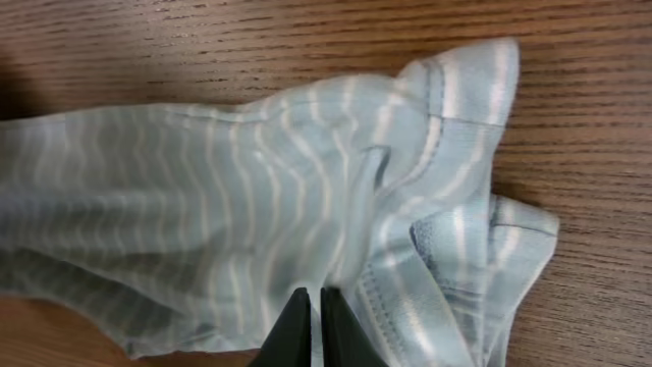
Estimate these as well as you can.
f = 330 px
### The garment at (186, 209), relative to the gripper: left side or right side?
left

### how much further does the gripper need to advance to be level with the garment
In mm, please.
42 millimetres

